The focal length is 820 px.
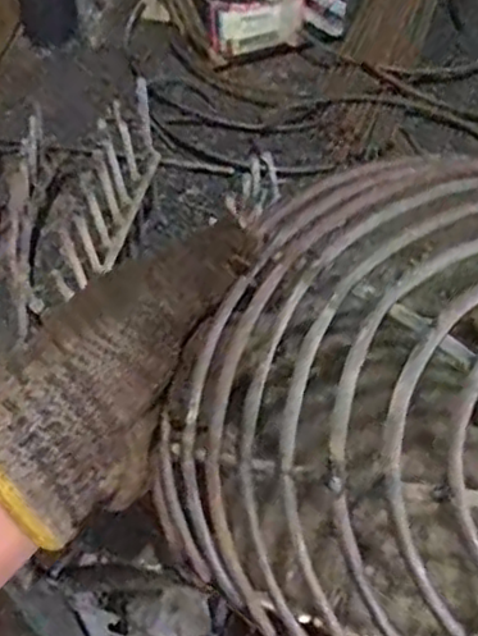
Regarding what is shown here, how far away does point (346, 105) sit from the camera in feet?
2.21

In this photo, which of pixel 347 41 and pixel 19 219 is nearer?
pixel 19 219

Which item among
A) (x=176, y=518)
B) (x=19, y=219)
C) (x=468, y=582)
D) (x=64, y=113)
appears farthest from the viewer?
(x=64, y=113)

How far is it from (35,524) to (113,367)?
70 millimetres

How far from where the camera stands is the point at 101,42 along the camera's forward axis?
739 millimetres

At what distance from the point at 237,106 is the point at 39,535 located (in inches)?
17.68

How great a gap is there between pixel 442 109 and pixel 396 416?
480 millimetres

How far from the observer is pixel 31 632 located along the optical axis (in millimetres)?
1255

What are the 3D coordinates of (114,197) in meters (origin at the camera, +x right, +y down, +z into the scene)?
(-0.083, -0.080, 0.544)

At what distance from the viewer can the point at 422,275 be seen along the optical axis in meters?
0.28

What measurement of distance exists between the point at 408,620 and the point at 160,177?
0.37m

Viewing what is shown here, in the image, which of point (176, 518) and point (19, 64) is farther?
point (19, 64)

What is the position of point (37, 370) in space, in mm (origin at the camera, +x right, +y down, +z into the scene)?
(-80, 21, 322)

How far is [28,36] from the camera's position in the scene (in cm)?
74.6

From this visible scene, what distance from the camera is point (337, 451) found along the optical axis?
0.27 m

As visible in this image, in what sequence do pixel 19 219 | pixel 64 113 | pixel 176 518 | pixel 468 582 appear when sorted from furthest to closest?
pixel 64 113 > pixel 19 219 > pixel 468 582 > pixel 176 518

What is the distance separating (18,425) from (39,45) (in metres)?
0.53

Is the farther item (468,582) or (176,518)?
(468,582)

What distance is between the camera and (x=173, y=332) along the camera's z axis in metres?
0.33

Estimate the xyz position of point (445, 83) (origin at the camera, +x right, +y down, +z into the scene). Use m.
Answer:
(0.176, -0.200, 0.701)

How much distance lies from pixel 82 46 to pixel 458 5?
34.4cm

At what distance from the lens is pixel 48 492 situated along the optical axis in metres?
0.32

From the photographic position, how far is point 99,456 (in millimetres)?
330
